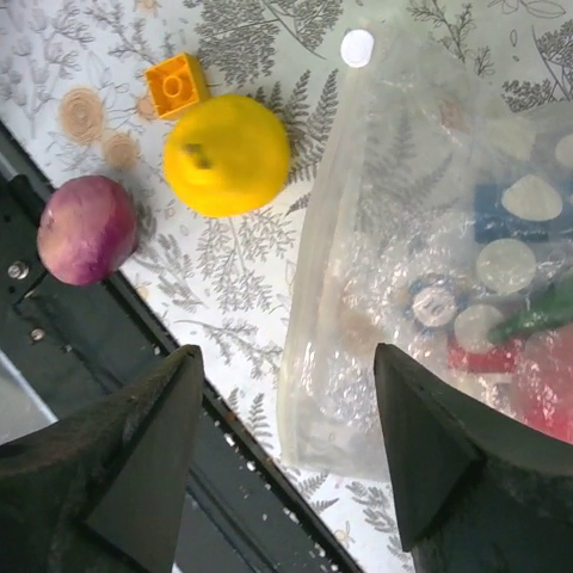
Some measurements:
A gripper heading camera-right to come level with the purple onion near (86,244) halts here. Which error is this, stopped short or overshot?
Overshot
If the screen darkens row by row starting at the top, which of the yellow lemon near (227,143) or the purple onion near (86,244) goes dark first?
The yellow lemon
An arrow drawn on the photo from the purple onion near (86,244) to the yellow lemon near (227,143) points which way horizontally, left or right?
Right
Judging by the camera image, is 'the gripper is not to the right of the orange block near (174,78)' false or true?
False
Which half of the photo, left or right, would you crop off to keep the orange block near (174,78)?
Right
